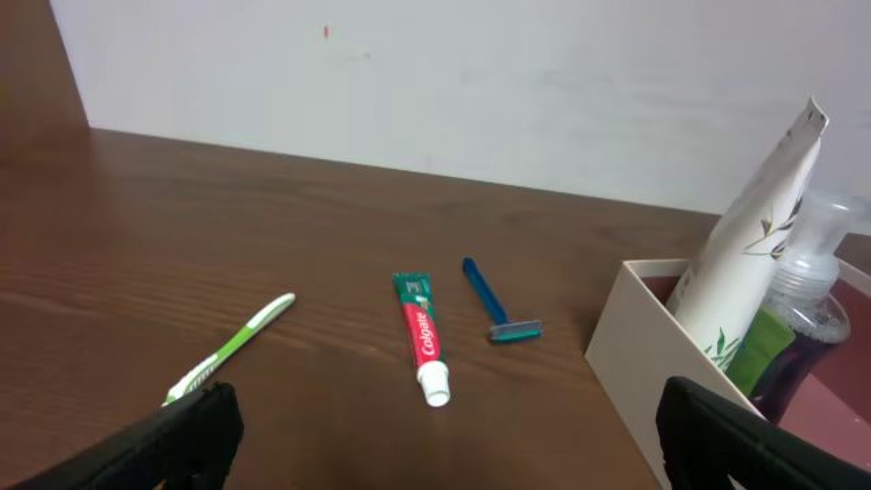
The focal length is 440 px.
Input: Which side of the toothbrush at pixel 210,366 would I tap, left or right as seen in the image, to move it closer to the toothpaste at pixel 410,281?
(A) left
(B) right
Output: A
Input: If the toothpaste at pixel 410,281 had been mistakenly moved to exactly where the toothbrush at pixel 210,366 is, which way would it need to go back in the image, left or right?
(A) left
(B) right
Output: B
